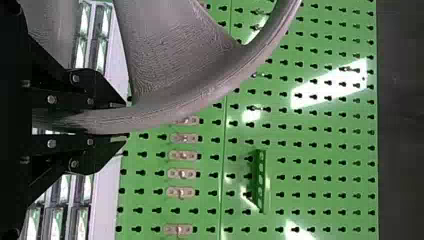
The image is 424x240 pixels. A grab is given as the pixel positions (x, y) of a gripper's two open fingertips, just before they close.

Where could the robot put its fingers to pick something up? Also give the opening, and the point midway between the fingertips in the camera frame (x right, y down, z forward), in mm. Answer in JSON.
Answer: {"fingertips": [[251, 176], [274, 175]], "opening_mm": 65, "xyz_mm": [135, 145, 581]}

